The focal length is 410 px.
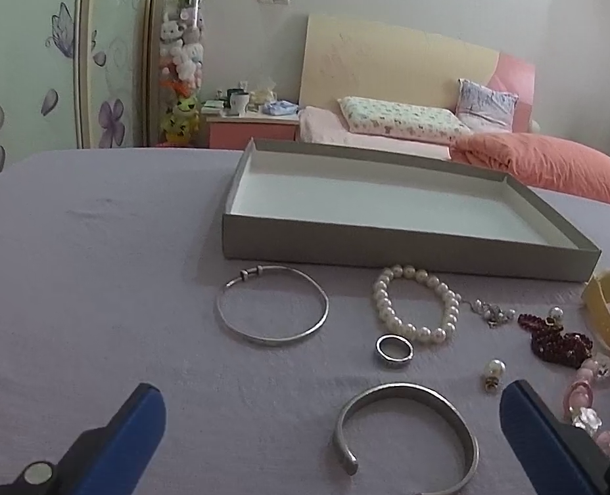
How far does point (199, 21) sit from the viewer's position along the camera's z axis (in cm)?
184.0

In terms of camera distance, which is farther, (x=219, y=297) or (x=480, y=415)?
(x=219, y=297)

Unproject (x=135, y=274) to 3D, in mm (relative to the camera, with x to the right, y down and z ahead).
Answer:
(-119, 17, 265)

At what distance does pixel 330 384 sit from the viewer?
0.648ft

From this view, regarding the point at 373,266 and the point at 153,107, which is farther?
the point at 153,107

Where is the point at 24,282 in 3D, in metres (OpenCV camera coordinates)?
(-0.204, 0.021, 0.241)

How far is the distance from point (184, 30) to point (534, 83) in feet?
7.085

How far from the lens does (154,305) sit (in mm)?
238

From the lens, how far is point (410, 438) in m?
0.170

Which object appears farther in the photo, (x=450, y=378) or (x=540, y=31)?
(x=540, y=31)

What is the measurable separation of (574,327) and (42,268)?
40.5 centimetres

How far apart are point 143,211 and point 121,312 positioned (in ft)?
0.475

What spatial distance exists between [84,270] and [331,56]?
7.066 feet

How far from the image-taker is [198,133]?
2.076m

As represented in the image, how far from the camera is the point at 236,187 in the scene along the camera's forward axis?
35.2 cm

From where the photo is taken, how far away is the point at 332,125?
193.8 cm

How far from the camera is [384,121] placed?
6.112 feet

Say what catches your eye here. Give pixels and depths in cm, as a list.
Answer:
- silver cuff (406, 438): 17.0 cm
